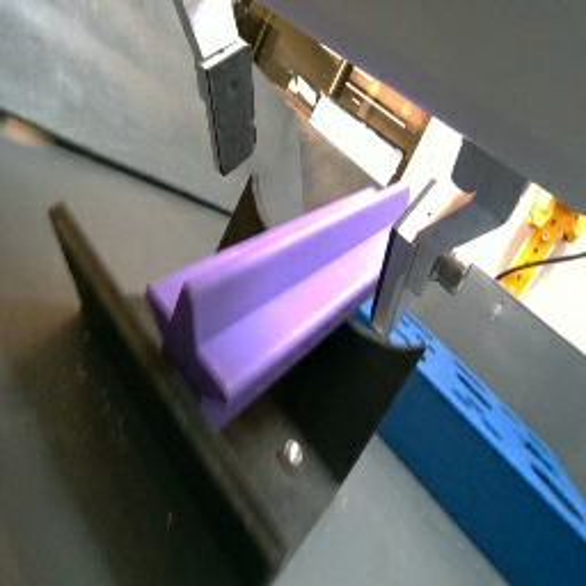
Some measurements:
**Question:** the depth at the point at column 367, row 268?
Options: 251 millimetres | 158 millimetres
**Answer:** 158 millimetres

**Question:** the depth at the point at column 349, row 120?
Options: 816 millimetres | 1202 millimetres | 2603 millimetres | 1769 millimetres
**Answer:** 2603 millimetres

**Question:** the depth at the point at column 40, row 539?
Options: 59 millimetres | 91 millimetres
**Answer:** 91 millimetres

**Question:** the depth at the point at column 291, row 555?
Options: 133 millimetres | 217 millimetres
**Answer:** 133 millimetres

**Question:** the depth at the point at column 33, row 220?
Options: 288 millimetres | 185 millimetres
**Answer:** 185 millimetres

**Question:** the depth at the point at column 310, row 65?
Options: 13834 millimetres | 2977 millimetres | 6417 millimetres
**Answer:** 2977 millimetres

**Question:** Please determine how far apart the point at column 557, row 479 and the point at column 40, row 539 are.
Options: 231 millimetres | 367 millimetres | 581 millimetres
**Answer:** 367 millimetres

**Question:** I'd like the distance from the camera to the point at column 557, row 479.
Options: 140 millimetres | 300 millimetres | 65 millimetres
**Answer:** 300 millimetres

